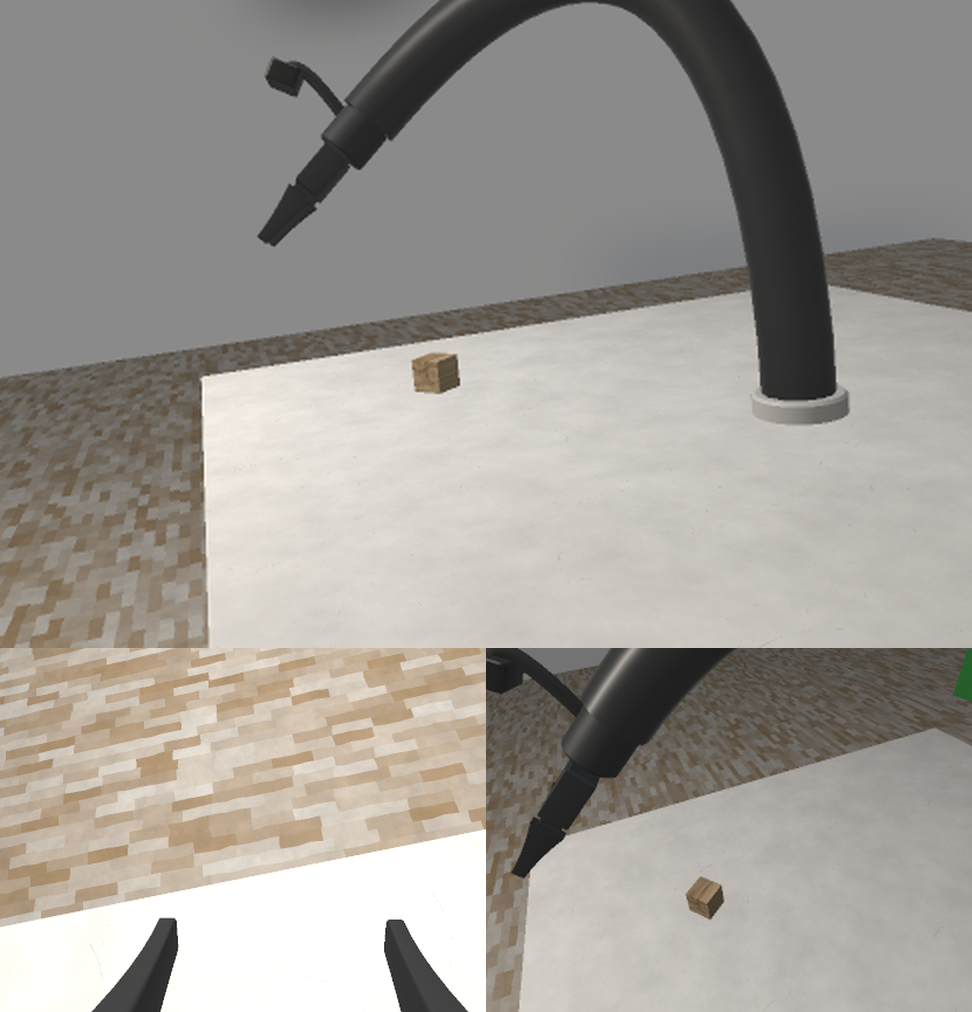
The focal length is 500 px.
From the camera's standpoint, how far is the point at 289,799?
120.2 centimetres

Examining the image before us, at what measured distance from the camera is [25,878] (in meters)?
1.268

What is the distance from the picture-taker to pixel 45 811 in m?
1.342

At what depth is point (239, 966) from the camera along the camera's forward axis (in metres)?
0.365

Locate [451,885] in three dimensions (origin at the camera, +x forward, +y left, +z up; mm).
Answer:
(355, -151, -40)

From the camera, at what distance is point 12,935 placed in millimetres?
414

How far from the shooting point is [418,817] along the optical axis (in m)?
1.114

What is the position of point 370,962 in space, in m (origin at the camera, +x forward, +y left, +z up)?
(0.346, -0.089, -0.091)

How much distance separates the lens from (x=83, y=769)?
1.374 metres

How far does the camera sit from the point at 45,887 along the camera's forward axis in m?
1.246

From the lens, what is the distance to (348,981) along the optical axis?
1.130 ft

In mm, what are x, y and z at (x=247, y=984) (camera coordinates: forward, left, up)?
(358, -4, -108)
